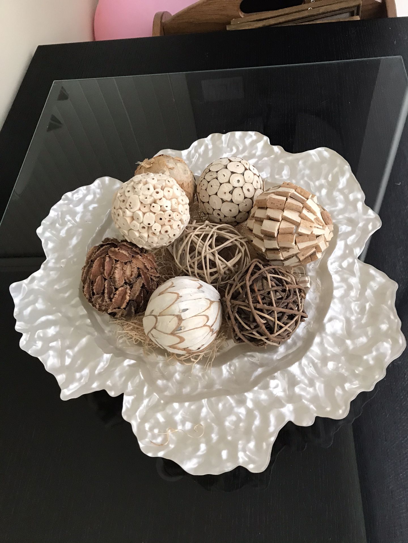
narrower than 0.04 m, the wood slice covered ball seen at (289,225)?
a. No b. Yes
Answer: a
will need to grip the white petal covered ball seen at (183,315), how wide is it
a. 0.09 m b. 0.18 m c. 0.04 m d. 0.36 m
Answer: a
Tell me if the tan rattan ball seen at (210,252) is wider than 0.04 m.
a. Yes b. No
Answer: a
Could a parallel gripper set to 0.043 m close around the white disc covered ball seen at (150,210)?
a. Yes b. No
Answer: b
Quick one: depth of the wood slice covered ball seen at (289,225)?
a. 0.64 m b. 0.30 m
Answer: a
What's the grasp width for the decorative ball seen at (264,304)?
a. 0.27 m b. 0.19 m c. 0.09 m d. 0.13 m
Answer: c
